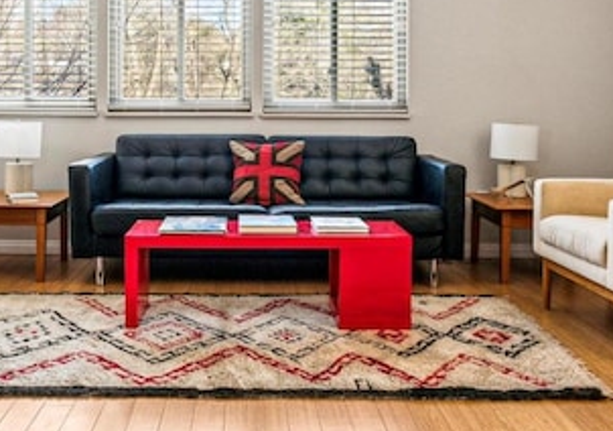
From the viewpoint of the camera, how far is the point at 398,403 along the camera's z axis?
281cm

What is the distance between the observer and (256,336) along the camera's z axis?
138 inches

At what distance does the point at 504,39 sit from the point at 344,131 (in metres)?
1.29

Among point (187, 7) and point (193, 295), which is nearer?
point (193, 295)

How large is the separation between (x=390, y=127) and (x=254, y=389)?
119 inches

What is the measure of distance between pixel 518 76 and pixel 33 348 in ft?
12.4

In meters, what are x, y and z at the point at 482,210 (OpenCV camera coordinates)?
(1.13, -0.04, 5.21)

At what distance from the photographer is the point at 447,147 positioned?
18.2 feet

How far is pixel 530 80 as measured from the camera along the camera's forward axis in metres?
5.52

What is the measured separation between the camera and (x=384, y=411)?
273 centimetres

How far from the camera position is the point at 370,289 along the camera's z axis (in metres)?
3.60

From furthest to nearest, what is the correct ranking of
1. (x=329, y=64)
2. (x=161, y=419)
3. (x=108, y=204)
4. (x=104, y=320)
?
(x=329, y=64), (x=108, y=204), (x=104, y=320), (x=161, y=419)

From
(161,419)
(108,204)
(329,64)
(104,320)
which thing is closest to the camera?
(161,419)

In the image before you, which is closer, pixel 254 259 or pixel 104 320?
pixel 104 320

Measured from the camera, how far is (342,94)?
551 cm

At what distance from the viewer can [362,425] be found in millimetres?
2600

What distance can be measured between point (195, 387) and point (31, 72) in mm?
3350

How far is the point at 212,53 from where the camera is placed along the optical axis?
5410mm

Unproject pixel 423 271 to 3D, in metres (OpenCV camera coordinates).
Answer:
(0.73, 0.34, 5.08)

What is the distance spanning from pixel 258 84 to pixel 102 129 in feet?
3.77

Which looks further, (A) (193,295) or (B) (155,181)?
(B) (155,181)

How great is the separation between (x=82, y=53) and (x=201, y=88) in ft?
2.91

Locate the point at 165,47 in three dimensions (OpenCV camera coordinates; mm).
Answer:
(-1001, -1187, 5388)
